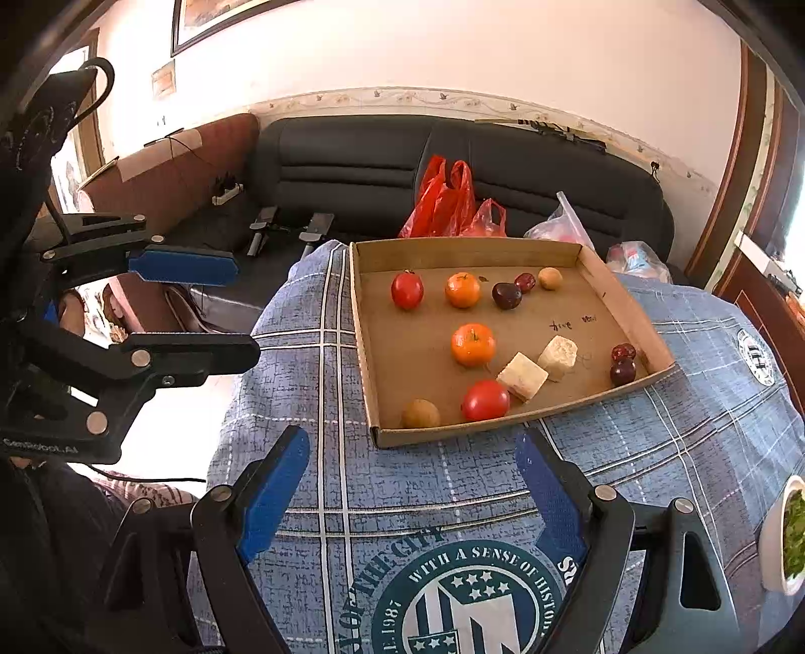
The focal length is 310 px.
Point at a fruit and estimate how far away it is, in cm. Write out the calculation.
Location: (473, 341)
Edge pixels: (451, 345), (495, 345)
Size in the image = 495 - 451 = 44 px
True size: about 3.5 cm
Depth = focal length * true size / size in the image = 310 * 3.5 / 44 = 24.7 cm
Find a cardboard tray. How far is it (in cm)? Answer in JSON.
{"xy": [406, 359], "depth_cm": 25.6}
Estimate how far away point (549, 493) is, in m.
0.081
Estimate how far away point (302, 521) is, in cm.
16.1
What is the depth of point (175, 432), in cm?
83.7
